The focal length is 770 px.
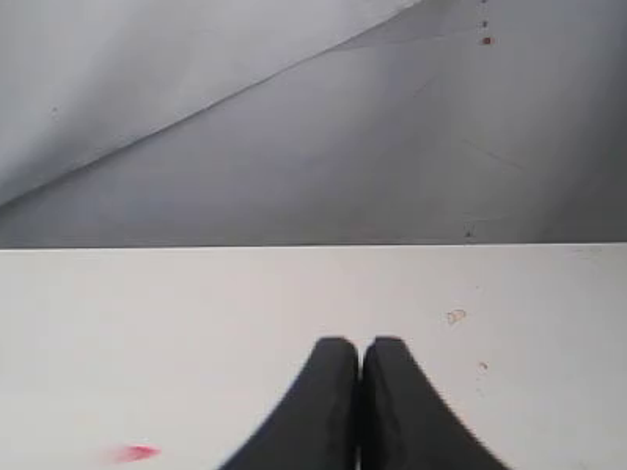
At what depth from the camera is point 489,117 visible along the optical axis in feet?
2.51

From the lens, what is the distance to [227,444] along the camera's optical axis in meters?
0.46

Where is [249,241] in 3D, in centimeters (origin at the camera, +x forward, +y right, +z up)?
(85.8, -7.1, -0.7)

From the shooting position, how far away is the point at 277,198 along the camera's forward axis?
0.83m

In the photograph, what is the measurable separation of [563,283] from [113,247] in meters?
0.49

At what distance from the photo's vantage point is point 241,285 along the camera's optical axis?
646 millimetres

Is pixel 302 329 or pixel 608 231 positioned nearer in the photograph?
pixel 302 329

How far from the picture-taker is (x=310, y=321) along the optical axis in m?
0.59

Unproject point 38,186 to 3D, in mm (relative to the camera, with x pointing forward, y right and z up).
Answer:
(845, -293, 52)

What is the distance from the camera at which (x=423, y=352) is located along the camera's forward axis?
21.36 inches

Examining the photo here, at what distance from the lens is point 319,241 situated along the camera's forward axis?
84.9 cm

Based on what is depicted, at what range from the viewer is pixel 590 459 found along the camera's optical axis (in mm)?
435

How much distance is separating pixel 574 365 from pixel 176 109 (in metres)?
0.46

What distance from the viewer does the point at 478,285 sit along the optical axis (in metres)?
0.63

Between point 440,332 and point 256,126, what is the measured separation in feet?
1.07

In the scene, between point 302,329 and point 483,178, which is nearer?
point 302,329

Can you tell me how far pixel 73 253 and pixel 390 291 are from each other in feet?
0.97

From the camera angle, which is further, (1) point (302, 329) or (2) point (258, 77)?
(2) point (258, 77)

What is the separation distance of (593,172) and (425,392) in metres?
0.73

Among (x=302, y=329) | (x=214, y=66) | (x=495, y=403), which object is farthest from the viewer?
(x=214, y=66)

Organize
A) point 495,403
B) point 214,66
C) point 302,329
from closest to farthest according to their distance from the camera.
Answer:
1. point 495,403
2. point 302,329
3. point 214,66

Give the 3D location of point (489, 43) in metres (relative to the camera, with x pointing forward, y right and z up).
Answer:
(0.732, 0.169, 0.184)

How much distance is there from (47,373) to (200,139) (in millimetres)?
332
